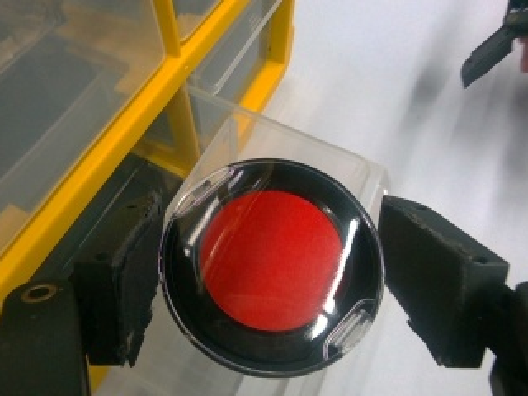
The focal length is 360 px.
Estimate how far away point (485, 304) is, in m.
0.067
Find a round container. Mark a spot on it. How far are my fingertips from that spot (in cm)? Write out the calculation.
Where the fingertips would meet: pixel (269, 222), depth ≈ 11.4 cm
Round container: pixel (273, 264), depth ≈ 8.5 cm
Forward = object depth − fingertip depth = 8.5 − 11.4 = -2.9 cm
Right of the fingertips ≈ -0.2 cm
Down from the fingertips ≈ 0.8 cm
Distance = √(forward² + right² + down²) = √((-2.9)² + (-0.2)² + 0.8²) = 3.0 cm
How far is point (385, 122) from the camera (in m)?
0.302
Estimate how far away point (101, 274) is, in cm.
6.6
